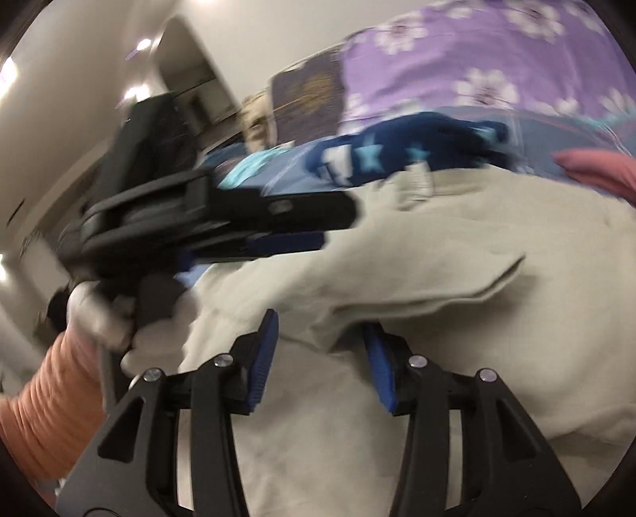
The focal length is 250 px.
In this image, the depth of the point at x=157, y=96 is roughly 10 cm.
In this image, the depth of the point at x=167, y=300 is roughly 11 cm.
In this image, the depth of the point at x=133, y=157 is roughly 9 cm.
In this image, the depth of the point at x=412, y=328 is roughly 13 cm.
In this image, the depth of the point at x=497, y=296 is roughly 12 cm.
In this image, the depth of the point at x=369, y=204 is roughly 27 cm.
